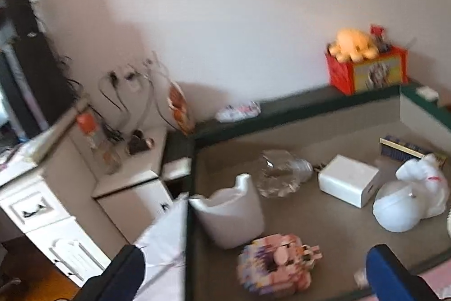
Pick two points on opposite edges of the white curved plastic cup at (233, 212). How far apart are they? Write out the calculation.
Real span ≈ 5.3 cm
Opposite edges: (204, 226), (260, 201)
Span in pixels = √((260 − 204)² + (226 − 201)²) = 61 px
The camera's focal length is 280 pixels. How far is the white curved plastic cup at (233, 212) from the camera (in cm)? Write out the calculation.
Depth = focal length × real span / span in pixels = 280 × 5.3 / 61 = 24.3 cm
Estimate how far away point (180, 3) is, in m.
0.964
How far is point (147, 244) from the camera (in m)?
0.278
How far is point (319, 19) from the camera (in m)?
1.089
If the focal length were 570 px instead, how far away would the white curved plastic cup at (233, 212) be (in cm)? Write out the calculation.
Depth = focal length × real span / span in pixels = 570 × 5.3 / 61 = 49.5 cm
